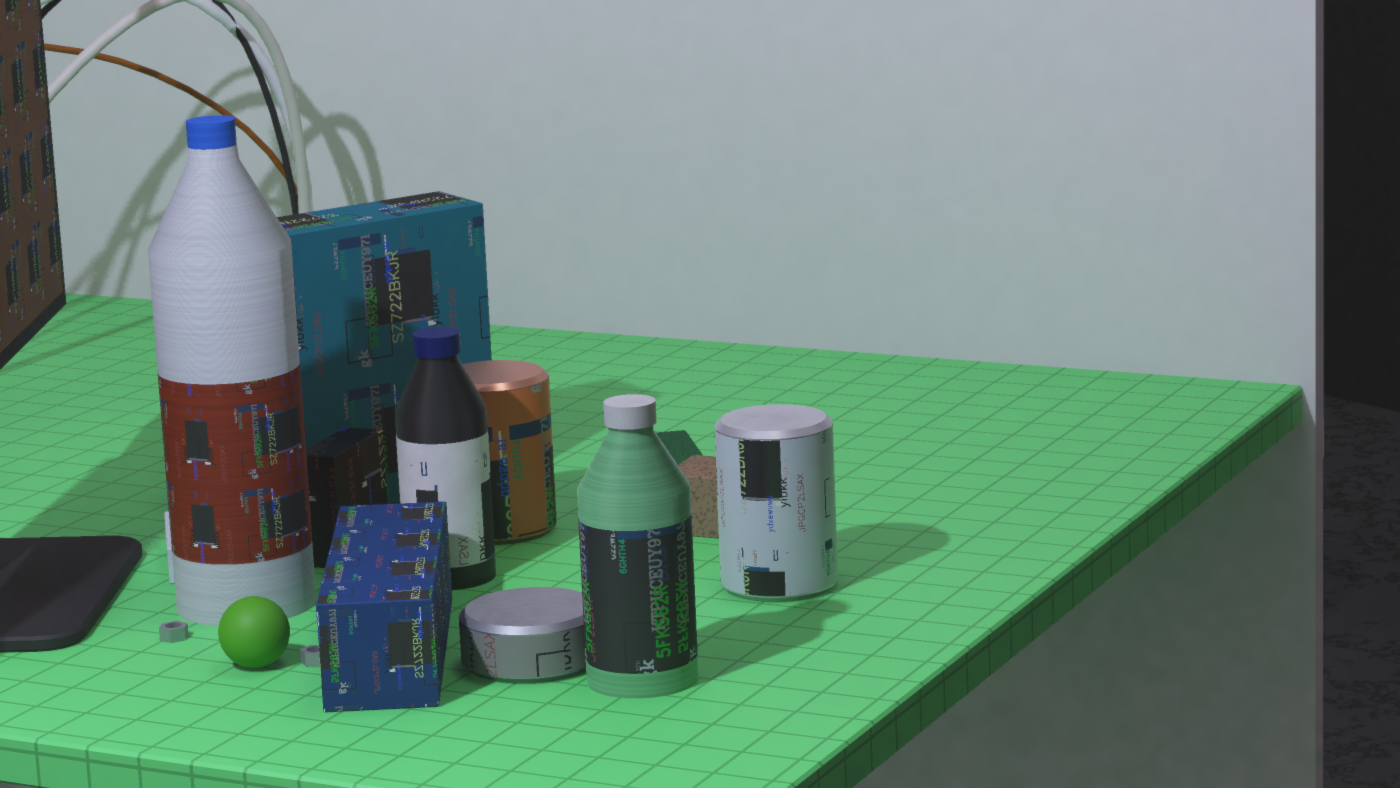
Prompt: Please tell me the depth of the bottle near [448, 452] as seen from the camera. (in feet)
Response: roughly 7.5ft

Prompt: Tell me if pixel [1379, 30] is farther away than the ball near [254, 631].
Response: yes

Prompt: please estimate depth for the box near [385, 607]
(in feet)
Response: roughly 6.8ft

